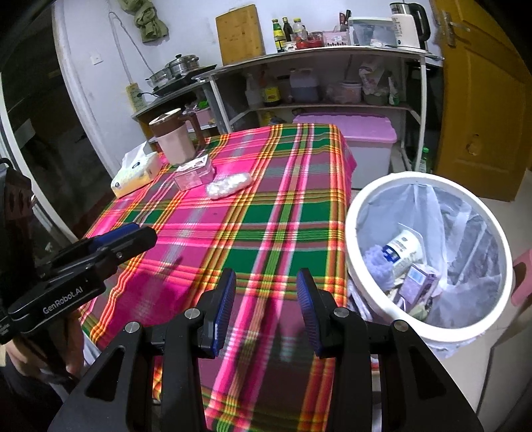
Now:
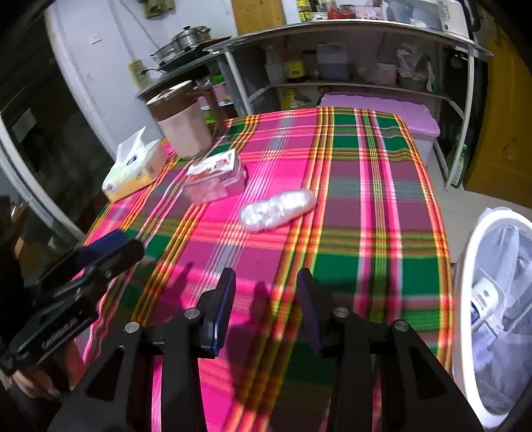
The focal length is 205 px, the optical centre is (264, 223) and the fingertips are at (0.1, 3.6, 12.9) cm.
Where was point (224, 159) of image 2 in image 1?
[200, 160]
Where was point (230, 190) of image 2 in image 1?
[203, 180]
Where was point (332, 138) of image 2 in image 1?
[275, 145]
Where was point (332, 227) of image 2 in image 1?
[261, 192]
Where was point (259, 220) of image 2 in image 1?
[217, 191]
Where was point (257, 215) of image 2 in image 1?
[215, 187]
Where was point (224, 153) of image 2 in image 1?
[201, 157]
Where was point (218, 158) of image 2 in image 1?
[197, 160]
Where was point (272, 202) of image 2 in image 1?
[225, 180]
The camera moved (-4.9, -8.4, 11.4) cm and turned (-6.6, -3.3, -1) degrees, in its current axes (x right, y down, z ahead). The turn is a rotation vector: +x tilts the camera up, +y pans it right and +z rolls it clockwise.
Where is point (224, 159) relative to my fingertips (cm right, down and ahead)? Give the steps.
In image 1: (200, 160)
Lens distortion: too large to triangulate
Depth ≈ 24.3 cm
Right of the camera ≈ -5.0 cm
Down from the camera ≈ -8.0 cm
Offset = (right, down, depth) - fingertips = (-5.0, -8.0, 24.3) - (0.1, 3.6, 12.9) = (-5.1, -11.6, 11.4) cm
Would the fingertips close on that exact spot? no
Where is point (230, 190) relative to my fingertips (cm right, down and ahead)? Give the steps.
In image 1: (203, 180)
Lens distortion: too large to triangulate
Depth ≈ 24.0 cm
Right of the camera = (x - centre x) * depth / focal length = (230 - 264) * 24.0 / 205 = -4.0 cm
Down from the camera = (y - centre y) * depth / focal length = (190 - 223) * 24.0 / 205 = -3.9 cm
Offset = (right, down, depth) - fingertips = (-4.0, -3.9, 24.0) - (0.1, 3.6, 12.9) = (-4.1, -7.5, 11.1) cm
Would the fingertips close on that exact spot? no
